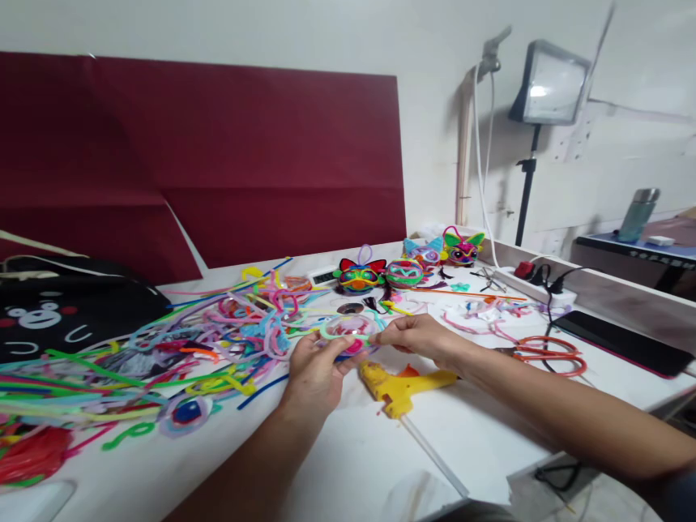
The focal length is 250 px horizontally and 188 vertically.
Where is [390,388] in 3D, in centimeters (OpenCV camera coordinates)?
(5.2, 20.6, 29.1)

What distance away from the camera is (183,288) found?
26.14 inches

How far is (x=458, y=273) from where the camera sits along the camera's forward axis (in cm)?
60.6

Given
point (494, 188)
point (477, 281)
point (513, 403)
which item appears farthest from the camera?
point (494, 188)

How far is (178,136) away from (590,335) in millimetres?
930

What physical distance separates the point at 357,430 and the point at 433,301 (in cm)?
31.7

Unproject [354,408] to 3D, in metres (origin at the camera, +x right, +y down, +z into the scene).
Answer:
(0.008, 0.238, 0.297)

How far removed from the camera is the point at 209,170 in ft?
2.062

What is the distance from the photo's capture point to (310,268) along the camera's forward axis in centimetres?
67.5

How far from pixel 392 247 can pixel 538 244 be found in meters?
0.610

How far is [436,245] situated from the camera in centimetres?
63.7

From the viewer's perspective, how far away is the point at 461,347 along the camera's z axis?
9.31 inches

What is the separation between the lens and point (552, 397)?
17.9cm

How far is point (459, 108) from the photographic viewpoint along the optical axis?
0.597 meters

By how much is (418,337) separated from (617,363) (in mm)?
294

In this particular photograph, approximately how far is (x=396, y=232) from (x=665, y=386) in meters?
0.660

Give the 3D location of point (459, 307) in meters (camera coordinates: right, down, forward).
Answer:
(0.219, 0.122, 0.455)

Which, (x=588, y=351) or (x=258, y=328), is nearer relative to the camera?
(x=588, y=351)

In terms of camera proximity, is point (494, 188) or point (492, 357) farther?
point (494, 188)

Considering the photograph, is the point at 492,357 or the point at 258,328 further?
the point at 258,328

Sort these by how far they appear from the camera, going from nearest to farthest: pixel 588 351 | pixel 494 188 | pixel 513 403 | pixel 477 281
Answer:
pixel 513 403 → pixel 588 351 → pixel 477 281 → pixel 494 188

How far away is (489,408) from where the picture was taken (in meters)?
0.250

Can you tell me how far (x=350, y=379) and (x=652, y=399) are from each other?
0.376 meters
